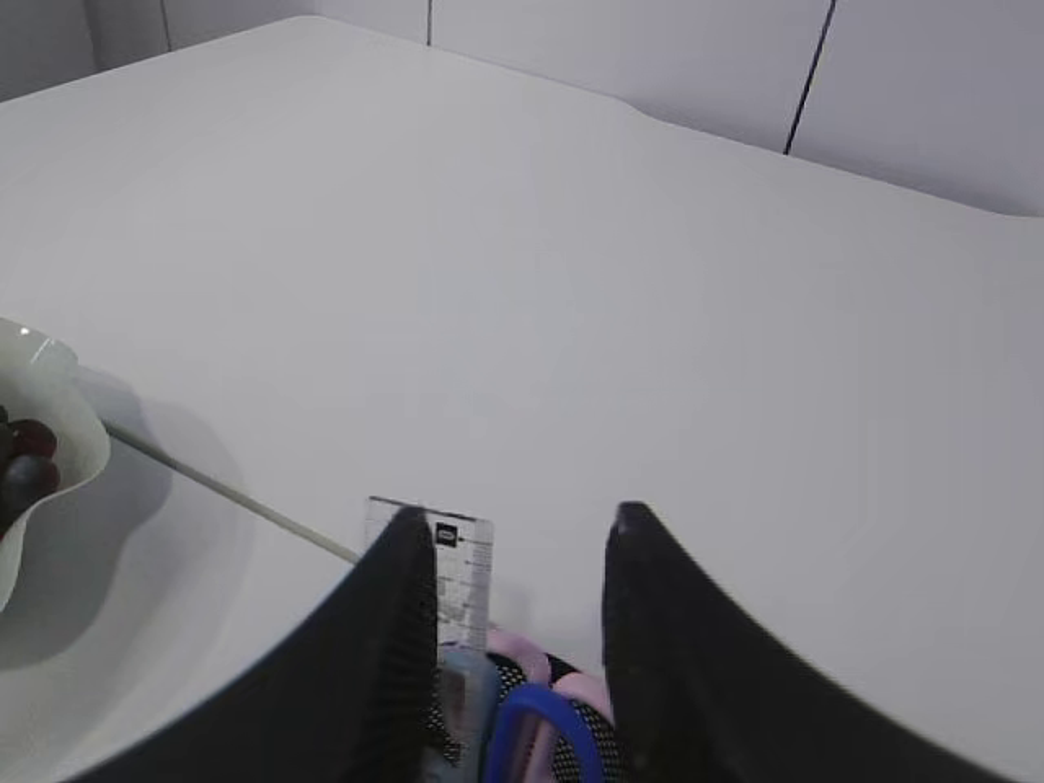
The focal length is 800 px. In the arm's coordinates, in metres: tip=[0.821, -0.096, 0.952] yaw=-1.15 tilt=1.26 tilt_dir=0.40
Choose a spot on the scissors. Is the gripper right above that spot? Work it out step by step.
Scissors: at (532, 725)
Going straight down, the gripper lands at: (478, 758)
Error right in the image ≈ 0.011 m
Error up in the image ≈ 0.005 m
Image right, in the arm's axes = (cos(yaw), sin(yaw)) = (cos(-1.15), sin(-1.15)) = (0.408, -0.913)
Image up, in the arm's axes = (-sin(yaw), cos(yaw)) = (0.913, 0.408)
Move = error right × image right + error up × image up = 0.011 × (0.408, -0.913) + 0.005 × (0.913, 0.408) = (0.009, -0.008) m
Target = tip + move = (0.821, -0.096) + (0.009, -0.008) = (0.830, -0.104) m
Distance to move = √(0.009² + (-0.008)²) = 0.012 m
Lined up (within 0.02 m)? 0.012 < 0.02, so yes
